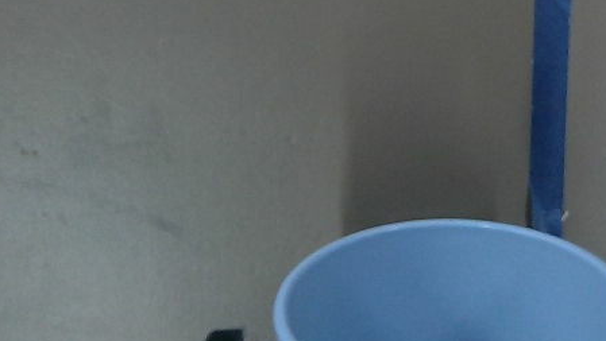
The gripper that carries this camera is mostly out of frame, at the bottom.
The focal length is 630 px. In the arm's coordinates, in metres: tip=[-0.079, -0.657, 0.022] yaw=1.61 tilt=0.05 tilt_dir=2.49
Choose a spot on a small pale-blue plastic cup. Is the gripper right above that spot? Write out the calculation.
Small pale-blue plastic cup: at (419, 326)
Going straight down, the gripper lands at: (430, 322)
Error right in the picture ≈ -0.003 m
Error up in the picture ≈ -0.001 m
Picture right, in the arm's axes = (cos(yaw), sin(yaw)) = (cos(1.61), sin(1.61)) = (-0.039, 0.999)
Picture up, in the arm's axes = (-sin(yaw), cos(yaw)) = (-0.999, -0.039)
Move = error right × picture right + error up × picture up = -0.003 × (-0.039, 0.999) + (-0.001) × (-0.999, -0.039) = (0.001, -0.003) m
Goal = tip + move = (-0.079, -0.657) + (0.001, -0.003) = (-0.078, -0.660) m
Distance to move = √(0.001² + (-0.003)²) = 0.003 m
Lined up (within 0.02 m)? 0.003 < 0.02, so yes
